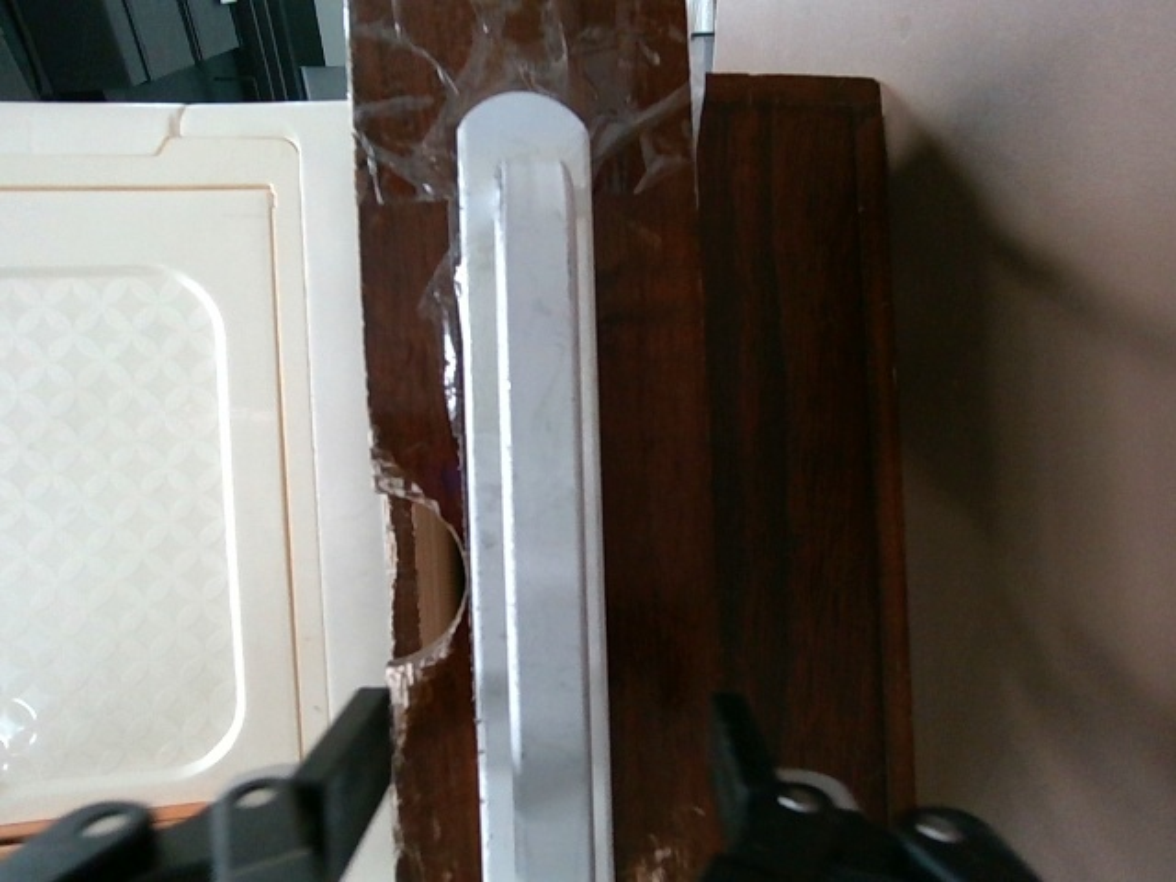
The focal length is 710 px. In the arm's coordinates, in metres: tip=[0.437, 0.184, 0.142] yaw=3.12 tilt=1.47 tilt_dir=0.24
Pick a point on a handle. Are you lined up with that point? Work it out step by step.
Handle: pixel (533, 517)
Spot straight below the gripper: (642, 670)
Gap right in the picture ≈ 0.013 m (as if seen from straight overhead; perspective puts the point's pixel left of the landing spot)
Gap up in the picture ≈ 0.050 m
Picture right, in the arm's axes = (cos(yaw), sin(yaw)) = (cos(3.12), sin(3.12)) = (-1.000, 0.022)
Picture up, in the arm's axes = (-sin(yaw), cos(yaw)) = (-0.022, -1.000)
Move = gap right · picture right + gap up · picture up = 0.013 · (-1.000, 0.022) + 0.050 · (-0.022, -1.000) = (-0.014, -0.050) m
New position = tip + move = (0.437, 0.184) + (-0.014, -0.050) = (0.423, 0.134) m
Length of the move = √((-0.014)² + (-0.050)²) = 0.052 m
Lined up (within 0.02 m)? 0.052 ≥ 0.02, so no
